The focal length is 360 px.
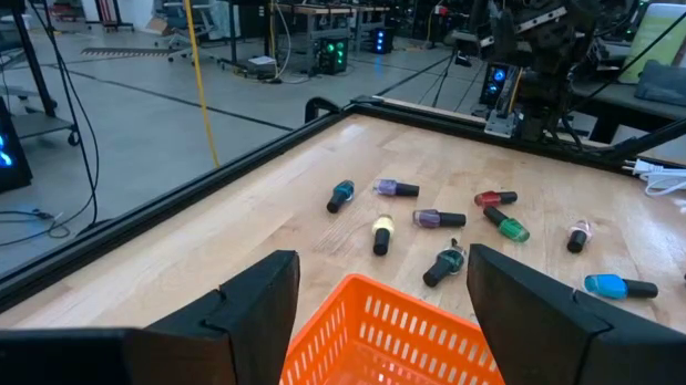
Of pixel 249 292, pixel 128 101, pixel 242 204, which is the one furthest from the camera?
pixel 128 101

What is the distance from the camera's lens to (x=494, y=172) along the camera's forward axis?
0.591 metres

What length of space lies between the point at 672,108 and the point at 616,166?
37.1 centimetres

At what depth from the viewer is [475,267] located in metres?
0.098

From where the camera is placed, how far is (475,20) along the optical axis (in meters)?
1.233

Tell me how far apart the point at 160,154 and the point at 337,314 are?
8.548 feet

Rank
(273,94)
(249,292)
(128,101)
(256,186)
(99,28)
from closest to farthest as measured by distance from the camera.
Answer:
(249,292) → (256,186) → (128,101) → (273,94) → (99,28)

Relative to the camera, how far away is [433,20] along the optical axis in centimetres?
575.2

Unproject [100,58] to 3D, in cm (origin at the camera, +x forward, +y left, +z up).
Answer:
(481.4, 324.7, 180.2)

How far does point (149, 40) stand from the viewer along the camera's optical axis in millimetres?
5486

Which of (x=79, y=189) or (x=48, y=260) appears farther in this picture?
(x=79, y=189)

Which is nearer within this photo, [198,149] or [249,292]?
[249,292]

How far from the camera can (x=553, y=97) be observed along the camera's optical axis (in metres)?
0.624

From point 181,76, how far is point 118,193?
2.778 metres

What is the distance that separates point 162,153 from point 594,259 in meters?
2.634

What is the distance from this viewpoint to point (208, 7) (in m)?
4.622

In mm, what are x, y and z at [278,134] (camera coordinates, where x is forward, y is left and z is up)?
(2995, 532, 483)

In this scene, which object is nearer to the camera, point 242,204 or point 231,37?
point 242,204

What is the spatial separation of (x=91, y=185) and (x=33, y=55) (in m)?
1.324

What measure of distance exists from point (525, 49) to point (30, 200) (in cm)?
240.8

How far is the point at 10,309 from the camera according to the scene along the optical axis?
286mm

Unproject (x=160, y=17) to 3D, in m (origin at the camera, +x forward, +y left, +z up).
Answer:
(5.487, 2.791, 2.682)

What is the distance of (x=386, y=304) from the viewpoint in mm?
261
